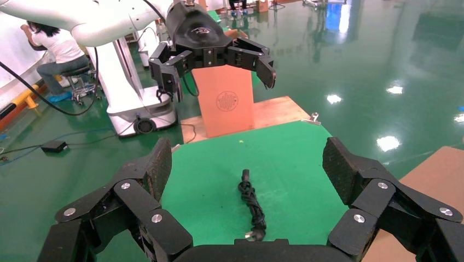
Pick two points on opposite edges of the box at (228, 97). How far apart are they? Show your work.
Physical size ≈ 37.6 cm
Edge pixels: (199, 104), (252, 93)
Size in the image = √((252 - 199)² + (104 - 93)²) = 54 px
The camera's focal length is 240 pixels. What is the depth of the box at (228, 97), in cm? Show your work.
Depth = focal length × physical size / size in the image = 240 × 37.6 / 54 = 167.1 cm
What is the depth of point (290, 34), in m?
3.566
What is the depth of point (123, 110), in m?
2.018
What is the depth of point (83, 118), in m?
2.693
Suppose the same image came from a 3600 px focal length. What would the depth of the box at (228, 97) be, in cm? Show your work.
Depth = focal length × physical size / size in the image = 3600 × 37.6 / 54 = 2506.7 cm
